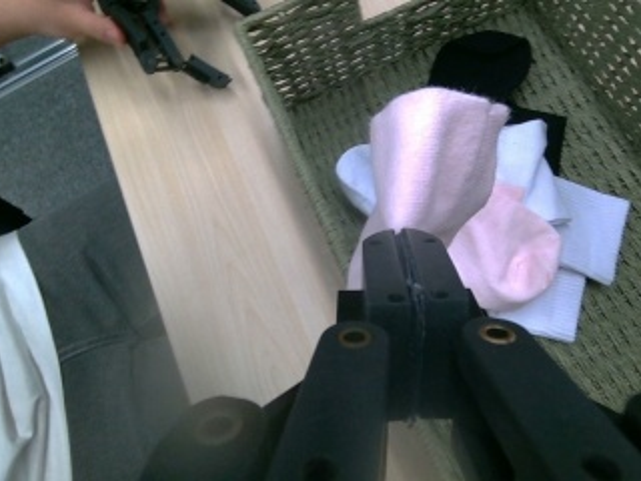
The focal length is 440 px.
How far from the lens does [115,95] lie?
44.7 centimetres

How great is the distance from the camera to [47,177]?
126.6cm

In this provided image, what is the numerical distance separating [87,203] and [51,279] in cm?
9.2

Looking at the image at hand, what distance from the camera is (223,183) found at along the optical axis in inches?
15.69

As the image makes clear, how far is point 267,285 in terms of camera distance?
367mm

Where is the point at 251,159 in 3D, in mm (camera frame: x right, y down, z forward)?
(-61, -73, 398)

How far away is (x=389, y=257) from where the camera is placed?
0.100 meters

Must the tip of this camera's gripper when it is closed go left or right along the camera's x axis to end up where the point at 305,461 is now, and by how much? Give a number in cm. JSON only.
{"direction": "left", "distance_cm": 2.1}

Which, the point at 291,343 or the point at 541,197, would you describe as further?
the point at 291,343

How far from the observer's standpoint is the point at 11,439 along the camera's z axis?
403 mm

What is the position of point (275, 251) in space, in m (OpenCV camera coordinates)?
(-0.037, 0.009, 0.373)

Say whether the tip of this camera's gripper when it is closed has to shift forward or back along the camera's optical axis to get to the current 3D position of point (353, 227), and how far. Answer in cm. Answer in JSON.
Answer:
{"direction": "forward", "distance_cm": 24.5}

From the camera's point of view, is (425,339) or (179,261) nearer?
(425,339)

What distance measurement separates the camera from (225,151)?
40.6 centimetres

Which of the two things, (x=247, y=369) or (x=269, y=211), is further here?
(x=269, y=211)

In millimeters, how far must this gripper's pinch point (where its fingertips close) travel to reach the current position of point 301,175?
153

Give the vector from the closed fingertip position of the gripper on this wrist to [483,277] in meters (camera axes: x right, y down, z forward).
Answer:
(0.094, 0.017, 0.182)

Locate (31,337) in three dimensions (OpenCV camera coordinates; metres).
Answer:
(-0.288, 0.097, 0.459)

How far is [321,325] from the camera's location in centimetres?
34.9

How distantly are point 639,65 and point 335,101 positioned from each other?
237 millimetres

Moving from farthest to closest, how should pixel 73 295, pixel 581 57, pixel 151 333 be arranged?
pixel 151 333 → pixel 73 295 → pixel 581 57

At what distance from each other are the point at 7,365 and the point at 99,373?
76mm

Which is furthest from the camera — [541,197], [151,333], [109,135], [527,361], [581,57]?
[151,333]

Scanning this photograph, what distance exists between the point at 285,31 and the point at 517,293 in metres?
0.244

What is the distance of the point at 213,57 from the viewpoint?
1.420 ft

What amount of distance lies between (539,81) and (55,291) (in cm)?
51.6

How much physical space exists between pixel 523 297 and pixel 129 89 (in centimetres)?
41.0
